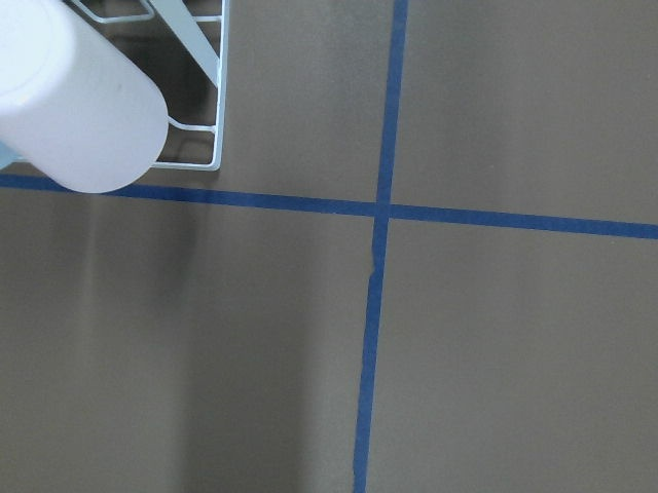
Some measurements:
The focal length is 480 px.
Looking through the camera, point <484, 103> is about 329 millimetres away.
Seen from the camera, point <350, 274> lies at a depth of 330 millimetres.
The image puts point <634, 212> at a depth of 322 millimetres.
